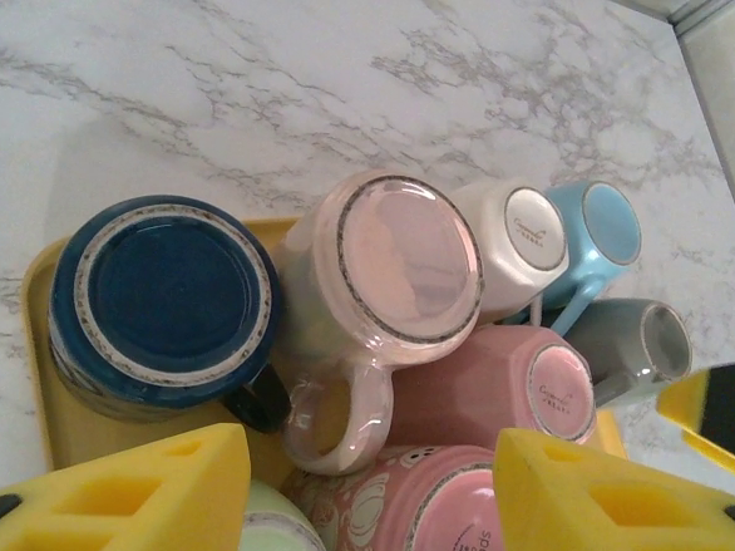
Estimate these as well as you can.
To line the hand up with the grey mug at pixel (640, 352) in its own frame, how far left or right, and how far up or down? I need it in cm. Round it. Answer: 16 cm to the right, 10 cm down
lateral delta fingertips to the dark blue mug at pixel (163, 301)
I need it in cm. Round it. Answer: 8 cm to the left
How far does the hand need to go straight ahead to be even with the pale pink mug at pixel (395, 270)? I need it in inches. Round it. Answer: 4 in
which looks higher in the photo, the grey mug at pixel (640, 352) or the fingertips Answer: the grey mug at pixel (640, 352)
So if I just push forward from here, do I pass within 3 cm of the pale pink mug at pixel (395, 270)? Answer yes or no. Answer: yes
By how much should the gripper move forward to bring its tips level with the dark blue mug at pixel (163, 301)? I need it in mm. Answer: 87 mm
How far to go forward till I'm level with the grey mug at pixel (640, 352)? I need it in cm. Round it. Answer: 17 cm
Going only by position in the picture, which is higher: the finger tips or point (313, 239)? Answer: point (313, 239)
